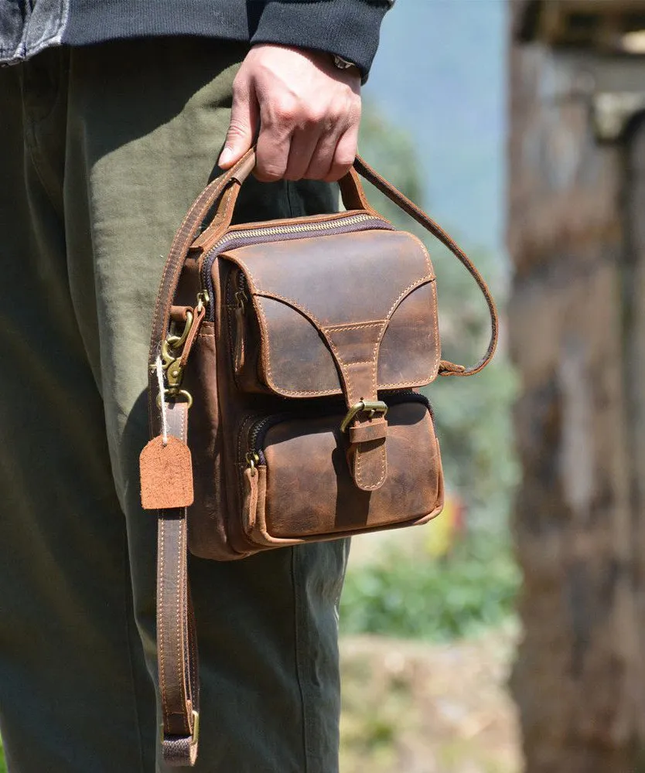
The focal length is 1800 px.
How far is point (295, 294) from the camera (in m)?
1.290
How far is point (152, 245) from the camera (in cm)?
132.5
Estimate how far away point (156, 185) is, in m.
1.325
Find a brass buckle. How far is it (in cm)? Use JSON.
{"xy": [362, 407], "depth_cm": 129.2}
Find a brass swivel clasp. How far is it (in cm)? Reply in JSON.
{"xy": [176, 353], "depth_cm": 128.1}
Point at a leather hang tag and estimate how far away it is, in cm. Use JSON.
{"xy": [165, 475], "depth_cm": 125.2}
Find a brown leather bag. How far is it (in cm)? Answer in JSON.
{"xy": [285, 396], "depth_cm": 127.5}
